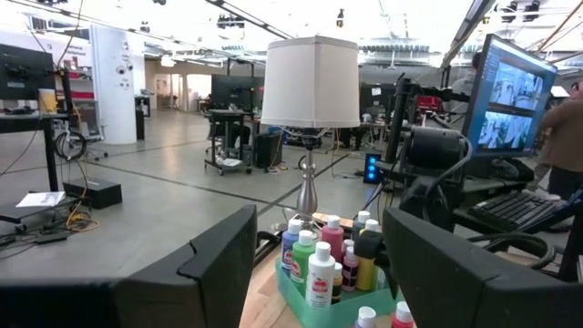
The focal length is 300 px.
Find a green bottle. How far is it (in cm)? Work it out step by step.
Location: (304, 247)
Endpoints: (299, 290), (305, 230)
Size in pixels = √((305 - 299)² + (290 - 230)²) = 60 px
Real size ≈ 11.5 cm
Depth = focal length × real size / size in pixels = 300 × 11.5 / 60 = 57.5 cm
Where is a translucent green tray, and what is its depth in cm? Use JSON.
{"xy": [341, 312], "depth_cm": 50.6}
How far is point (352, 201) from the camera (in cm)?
292.5
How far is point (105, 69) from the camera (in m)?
4.033
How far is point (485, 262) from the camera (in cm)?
6.5
